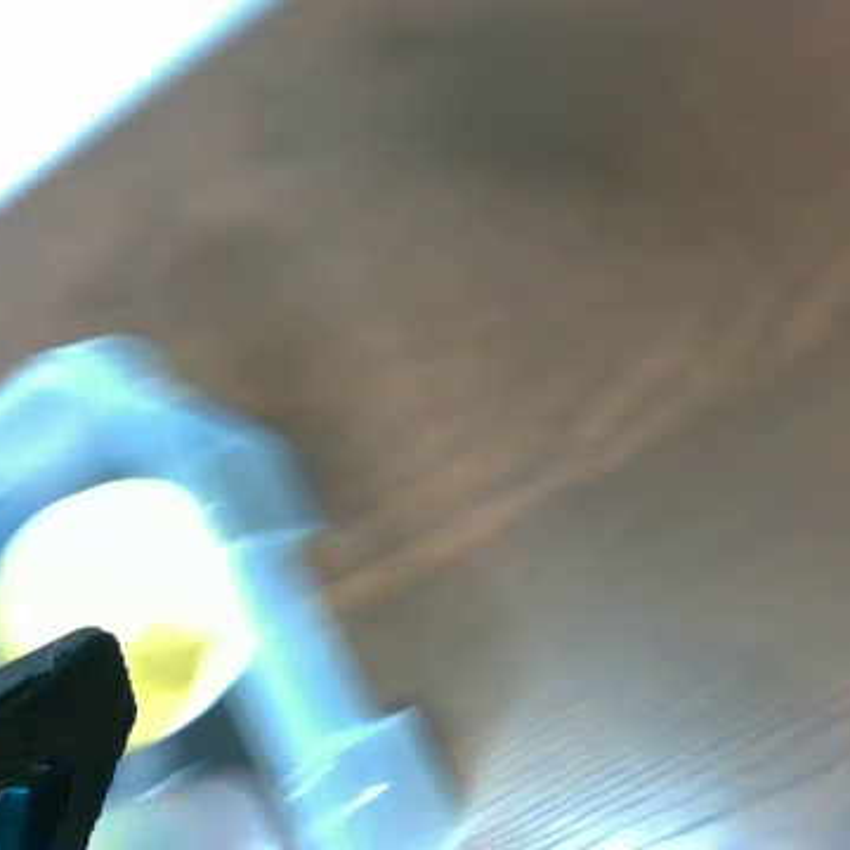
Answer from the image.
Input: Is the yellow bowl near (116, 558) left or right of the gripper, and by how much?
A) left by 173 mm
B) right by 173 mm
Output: A)
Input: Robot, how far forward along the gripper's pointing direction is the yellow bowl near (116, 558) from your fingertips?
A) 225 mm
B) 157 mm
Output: A)
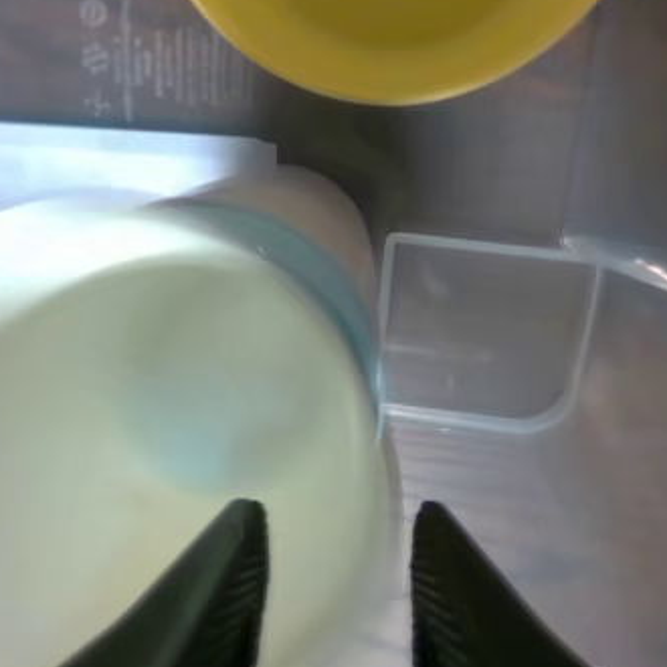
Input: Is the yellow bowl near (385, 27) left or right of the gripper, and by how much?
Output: right by 16 mm
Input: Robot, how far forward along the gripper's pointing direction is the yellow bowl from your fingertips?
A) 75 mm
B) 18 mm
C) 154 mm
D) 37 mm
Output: C)
